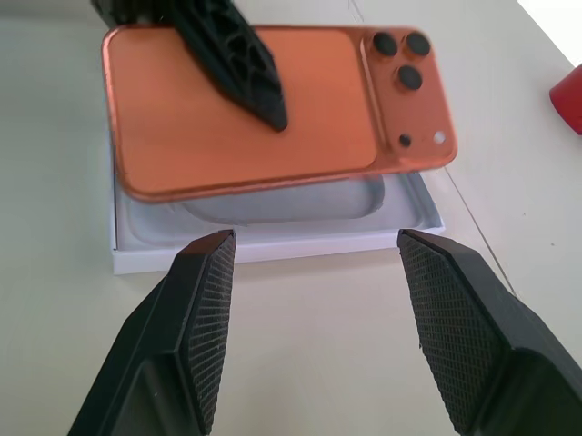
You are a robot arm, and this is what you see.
Operator: Depth estimate for the thin white insert @ (274, 247), please. [centimetres] Return JSON.
Robot: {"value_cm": 18.5}
Operator: How far is the thin white insert @ (274, 247) from the spot at (100, 201) (centimetres)? Return JSON.
Robot: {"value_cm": 8.7}
Operator: Is the spot at (100, 201) nearer than 8.8 cm to the camera or not? Return JSON.
Robot: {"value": false}
